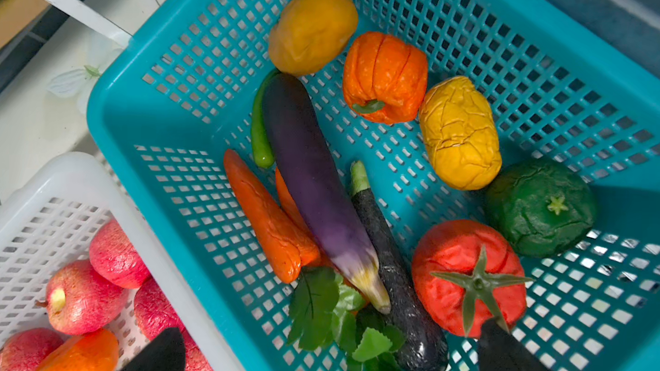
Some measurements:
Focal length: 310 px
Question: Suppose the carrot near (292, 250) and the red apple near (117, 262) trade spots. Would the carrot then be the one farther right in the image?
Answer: no

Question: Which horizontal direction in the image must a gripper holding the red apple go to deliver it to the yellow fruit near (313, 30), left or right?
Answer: right

